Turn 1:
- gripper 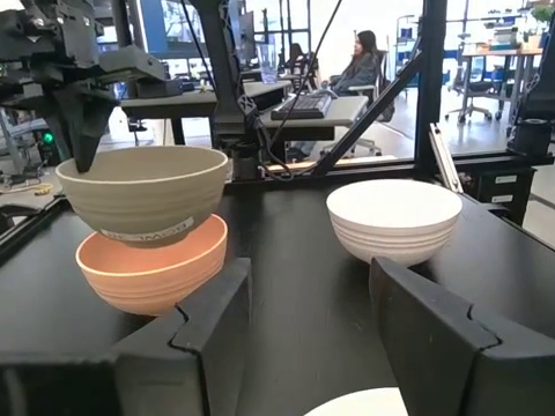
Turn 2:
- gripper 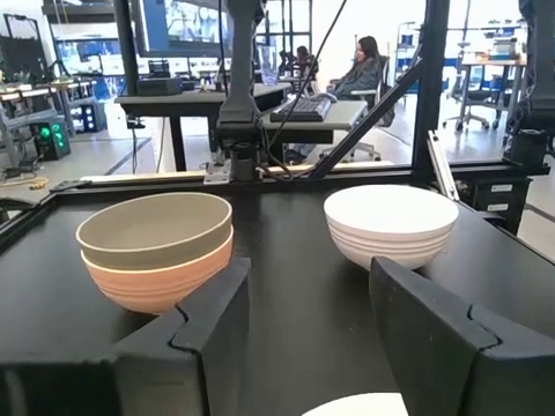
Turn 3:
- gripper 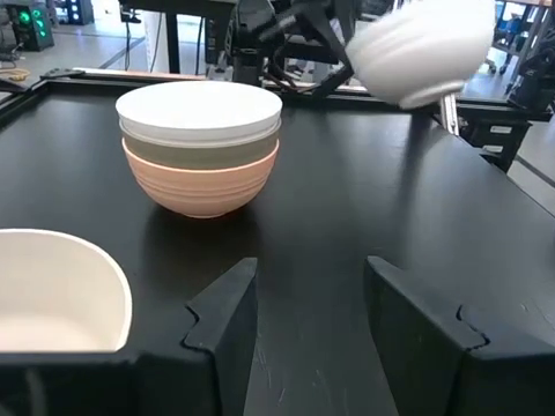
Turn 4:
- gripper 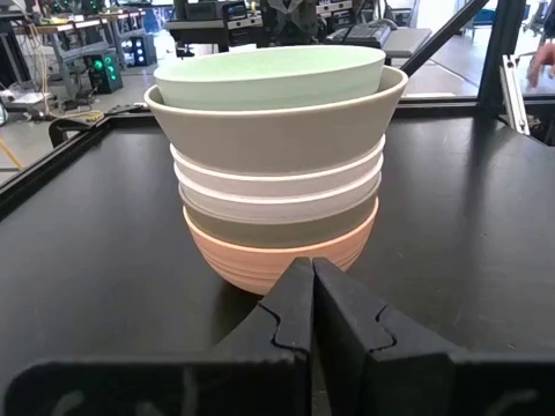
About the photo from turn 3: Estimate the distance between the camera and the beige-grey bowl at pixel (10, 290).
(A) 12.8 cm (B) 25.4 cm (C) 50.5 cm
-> (B)
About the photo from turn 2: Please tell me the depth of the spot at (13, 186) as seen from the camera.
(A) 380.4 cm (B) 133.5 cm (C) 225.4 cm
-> (A)
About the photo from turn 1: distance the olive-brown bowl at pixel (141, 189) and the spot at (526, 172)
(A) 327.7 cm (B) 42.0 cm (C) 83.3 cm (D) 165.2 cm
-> (C)
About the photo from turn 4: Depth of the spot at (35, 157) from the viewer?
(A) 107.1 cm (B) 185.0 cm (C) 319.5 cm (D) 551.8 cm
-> (C)
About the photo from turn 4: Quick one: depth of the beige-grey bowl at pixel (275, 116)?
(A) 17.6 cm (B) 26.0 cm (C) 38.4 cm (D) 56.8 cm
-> (A)
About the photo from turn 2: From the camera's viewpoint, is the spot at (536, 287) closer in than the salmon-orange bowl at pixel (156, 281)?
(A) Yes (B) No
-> (B)
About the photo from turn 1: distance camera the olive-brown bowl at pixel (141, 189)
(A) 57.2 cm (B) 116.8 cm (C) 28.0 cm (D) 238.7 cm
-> (C)
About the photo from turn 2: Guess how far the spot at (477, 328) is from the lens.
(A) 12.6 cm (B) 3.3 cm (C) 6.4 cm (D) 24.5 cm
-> (C)
